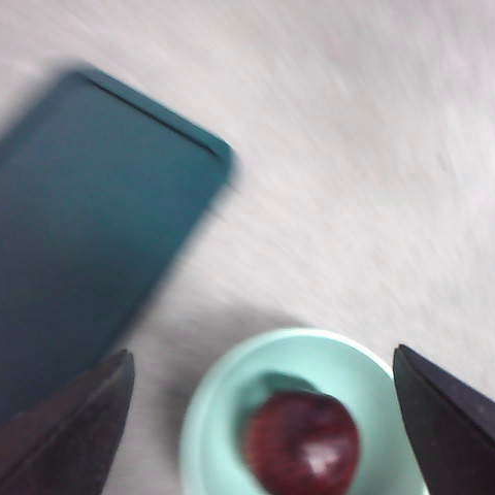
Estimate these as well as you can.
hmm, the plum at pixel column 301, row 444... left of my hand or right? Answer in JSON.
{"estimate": "right"}
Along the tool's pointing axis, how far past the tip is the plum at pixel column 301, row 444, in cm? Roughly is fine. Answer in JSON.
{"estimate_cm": 8}
